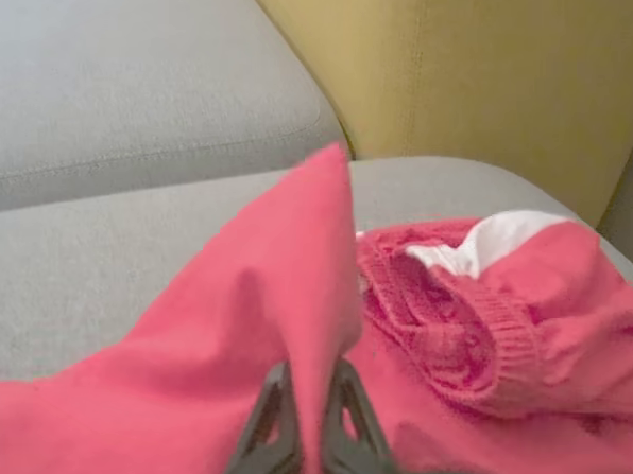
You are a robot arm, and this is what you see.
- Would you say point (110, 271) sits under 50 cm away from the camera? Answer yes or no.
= yes
